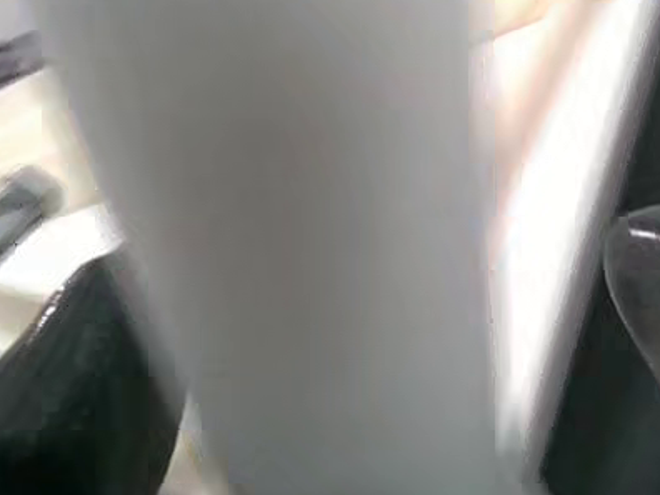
Question: How far does the camera sit from the spot at <175, 100>?
A. 9 centimeters
B. 6 centimeters
C. 4 centimeters
Answer: B

Question: What depth does the camera see the spot at <245, 9> at?
A. 3 centimeters
B. 5 centimeters
C. 14 centimeters
D. 8 centimeters
Answer: B

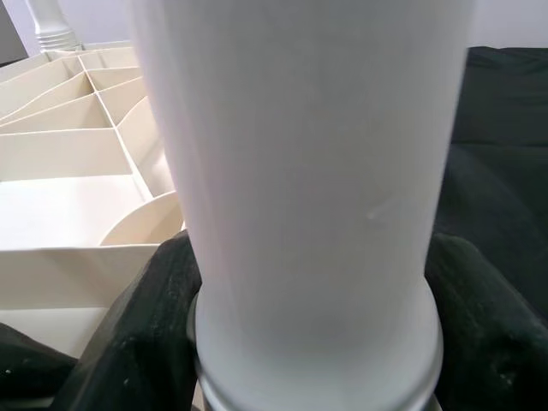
Question: How far does the camera sit from the spot at <461, 241>?
A. 7 centimeters
B. 12 centimeters
C. 19 centimeters
Answer: A

Question: What depth does the camera see the spot at <229, 394> at?
A. 8 centimeters
B. 6 centimeters
Answer: B

